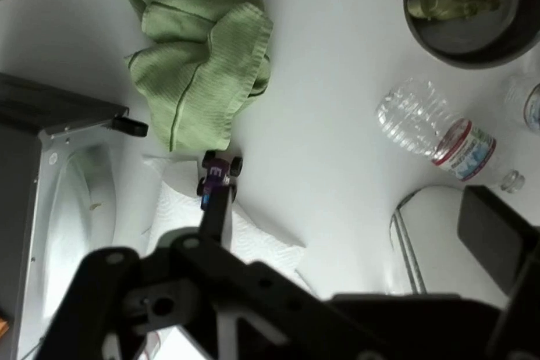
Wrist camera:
**Question:** Which side edge, right or left, could the bottle at column 431, row 131 reach with the shorter sideways trip?
**Answer:** right

**Question:** To slide the bottle at column 431, row 131 horizontally in the image until it touches the purple toy truck, which way does the bottle at column 431, row 131 move, left or right?
**Answer:** left

